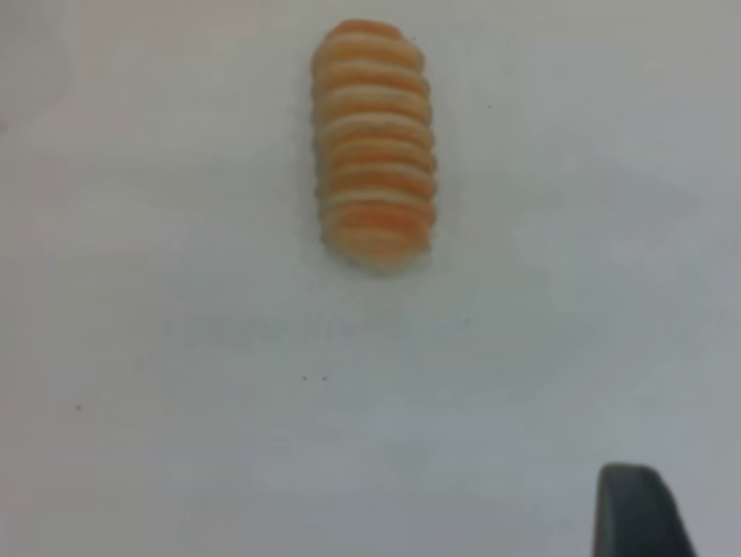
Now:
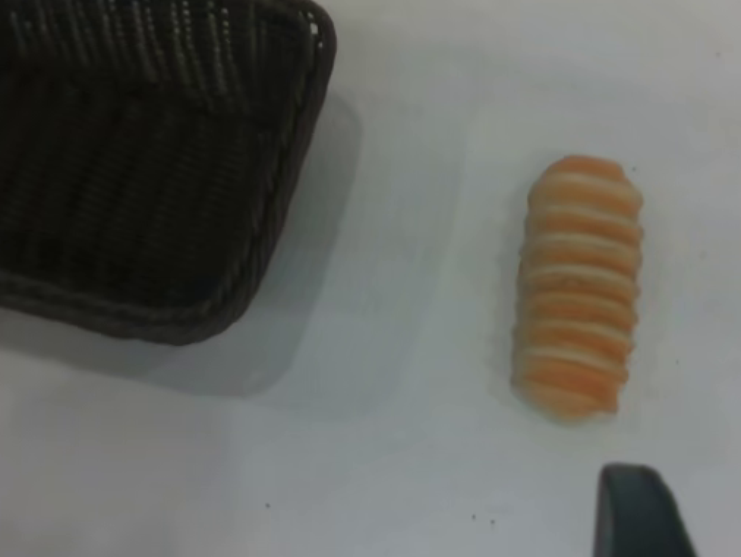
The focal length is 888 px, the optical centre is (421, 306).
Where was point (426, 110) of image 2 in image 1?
[198, 5]
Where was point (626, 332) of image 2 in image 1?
[427, 172]
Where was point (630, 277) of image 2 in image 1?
[423, 123]
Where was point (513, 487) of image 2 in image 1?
[342, 342]
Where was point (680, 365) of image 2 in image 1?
[485, 206]
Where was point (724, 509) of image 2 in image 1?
[546, 326]
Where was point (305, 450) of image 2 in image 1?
[115, 344]
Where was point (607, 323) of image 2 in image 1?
[407, 163]
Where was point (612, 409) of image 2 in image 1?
[426, 249]
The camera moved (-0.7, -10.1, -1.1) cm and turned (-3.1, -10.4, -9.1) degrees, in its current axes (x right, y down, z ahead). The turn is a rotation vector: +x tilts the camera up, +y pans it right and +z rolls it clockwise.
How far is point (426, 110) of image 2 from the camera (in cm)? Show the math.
Match in image 1: (198, 5)
Lens distortion: small
With the camera's turn undone = (198, 5) rotated by (3.1, 10.4, 9.1) degrees = (414, -61)
Parallax in y = -61 - 110 = -171 px
Pixels from centre = -61 - 306 = -367 px
Depth = (focal length * move down - pixels from centre * move ahead) / parallax = (888 * (-10.1) - (-367) * (-1.1)) / (-171) = (-8968.8 - 403.7) / (-171) = -9372.5 / (-171) = 54.8 cm
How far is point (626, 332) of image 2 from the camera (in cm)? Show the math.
Match in image 1: (427, 172)
Lens distortion: small
With the camera's turn undone = (427, 172) rotated by (3.1, 10.4, 9.1) degrees = (616, 135)
Parallax in y = 135 - 332 = -197 px
Pixels from centre = 135 - 306 = -171 px
Depth = (focal length * move down - pixels from centre * move ahead) / parallax = (888 * (-10.1) - (-171) * (-1.1)) / (-197) = (-8968.8 - 188.1) / (-197) = -9156.9 / (-197) = 46.5 cm
